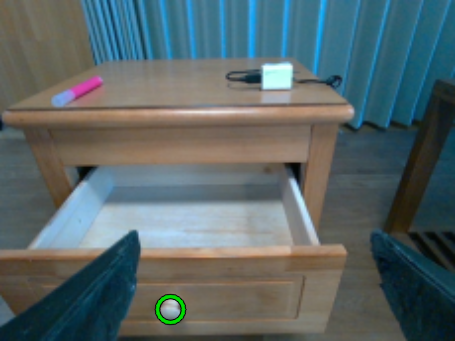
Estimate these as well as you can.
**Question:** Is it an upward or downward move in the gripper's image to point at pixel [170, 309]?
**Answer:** down

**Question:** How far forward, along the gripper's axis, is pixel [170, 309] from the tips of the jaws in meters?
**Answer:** 0.108 m

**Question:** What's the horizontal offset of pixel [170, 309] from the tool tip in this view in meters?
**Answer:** 0.069 m to the left

